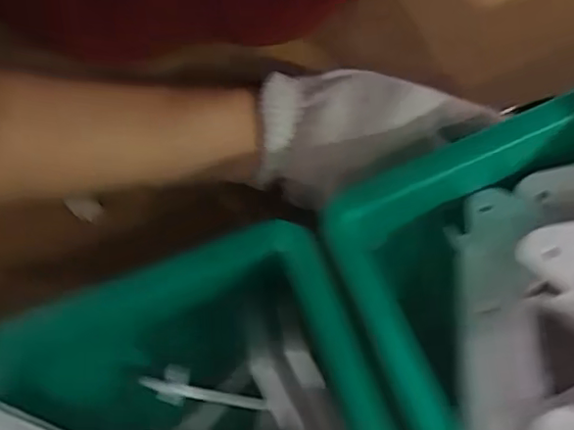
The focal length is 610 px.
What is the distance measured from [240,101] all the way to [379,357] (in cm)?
16.5

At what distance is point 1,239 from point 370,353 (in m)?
0.234

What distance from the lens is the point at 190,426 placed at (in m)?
0.334

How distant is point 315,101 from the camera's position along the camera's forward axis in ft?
1.112

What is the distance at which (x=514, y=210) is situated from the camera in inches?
13.07

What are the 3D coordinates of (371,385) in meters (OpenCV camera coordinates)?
(0.037, 0.075, 0.266)

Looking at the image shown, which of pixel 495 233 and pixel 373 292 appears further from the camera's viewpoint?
pixel 495 233

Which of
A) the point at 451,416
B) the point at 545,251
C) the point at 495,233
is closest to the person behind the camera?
the point at 451,416

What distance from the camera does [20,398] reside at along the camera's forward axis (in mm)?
345

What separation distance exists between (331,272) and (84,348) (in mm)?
152

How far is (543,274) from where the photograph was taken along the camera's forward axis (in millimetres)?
286

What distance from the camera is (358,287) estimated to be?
0.911 ft

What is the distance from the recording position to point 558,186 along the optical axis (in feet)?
1.092

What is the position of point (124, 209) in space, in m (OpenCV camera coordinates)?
(-0.100, -0.004, 0.383)

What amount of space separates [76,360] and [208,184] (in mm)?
126

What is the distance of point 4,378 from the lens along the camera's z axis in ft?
1.109

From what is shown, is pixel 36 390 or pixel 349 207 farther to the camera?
pixel 36 390

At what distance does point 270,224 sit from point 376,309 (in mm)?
63

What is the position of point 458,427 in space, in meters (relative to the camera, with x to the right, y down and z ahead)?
(0.075, 0.093, 0.262)

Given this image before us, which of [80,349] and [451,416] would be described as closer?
[451,416]

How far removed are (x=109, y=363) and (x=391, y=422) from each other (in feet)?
0.553

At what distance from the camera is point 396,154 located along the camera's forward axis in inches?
12.89

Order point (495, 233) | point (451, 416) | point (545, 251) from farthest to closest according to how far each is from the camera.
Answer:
1. point (495, 233)
2. point (545, 251)
3. point (451, 416)
